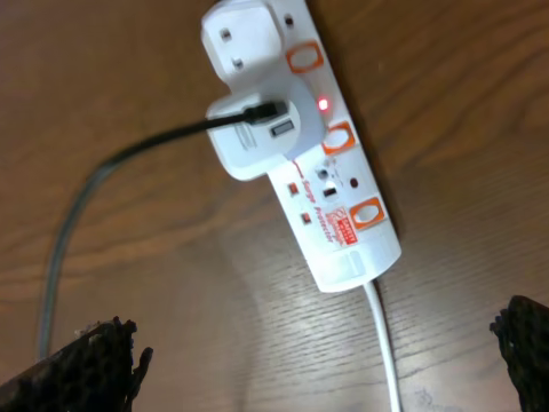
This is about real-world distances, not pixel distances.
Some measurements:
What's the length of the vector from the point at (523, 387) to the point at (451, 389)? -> approx. 254 mm
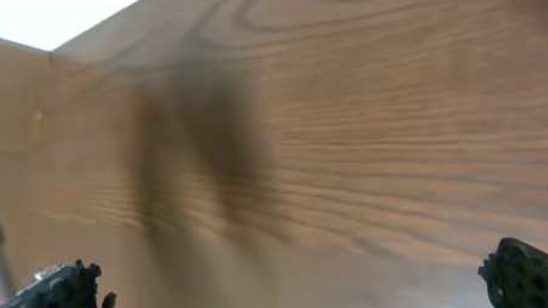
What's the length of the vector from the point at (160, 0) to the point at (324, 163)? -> approx. 381 mm
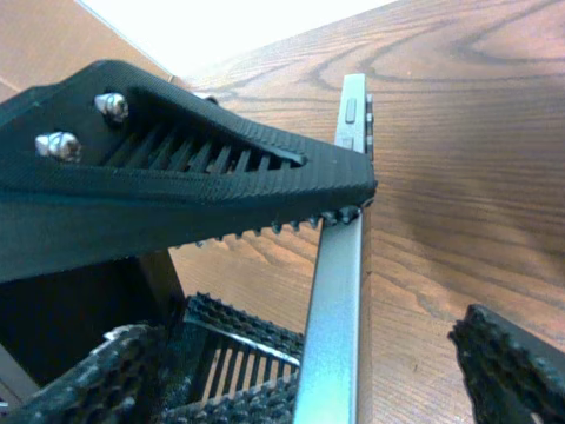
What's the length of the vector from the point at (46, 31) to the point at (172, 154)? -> approx. 853 mm
